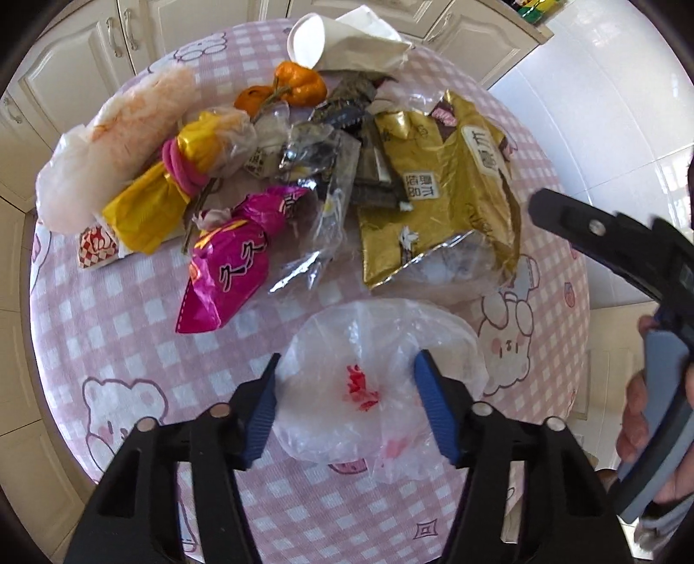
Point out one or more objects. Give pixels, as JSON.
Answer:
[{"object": "clear plastic bag", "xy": [377, 382]}]

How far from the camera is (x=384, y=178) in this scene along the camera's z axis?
0.126 m

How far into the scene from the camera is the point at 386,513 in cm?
13.5

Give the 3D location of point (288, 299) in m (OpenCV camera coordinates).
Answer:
(-0.032, 0.005, 0.139)

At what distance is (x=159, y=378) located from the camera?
11.1 centimetres

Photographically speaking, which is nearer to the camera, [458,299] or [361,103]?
[361,103]

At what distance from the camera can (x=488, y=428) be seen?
0.208 ft

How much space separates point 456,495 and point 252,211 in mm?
239

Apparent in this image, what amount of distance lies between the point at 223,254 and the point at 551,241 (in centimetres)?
29.5

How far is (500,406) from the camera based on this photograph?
0.569 feet

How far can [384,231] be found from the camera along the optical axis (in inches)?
5.42

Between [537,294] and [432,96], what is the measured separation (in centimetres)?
21.2

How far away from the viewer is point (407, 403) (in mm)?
116

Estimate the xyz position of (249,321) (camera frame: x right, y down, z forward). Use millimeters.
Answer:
(-52, 16, 131)

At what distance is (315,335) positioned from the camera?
11.5 centimetres

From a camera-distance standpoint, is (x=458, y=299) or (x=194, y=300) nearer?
(x=194, y=300)

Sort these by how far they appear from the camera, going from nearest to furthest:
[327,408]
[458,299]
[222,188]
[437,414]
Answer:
[437,414]
[327,408]
[222,188]
[458,299]

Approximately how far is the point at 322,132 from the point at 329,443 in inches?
6.00
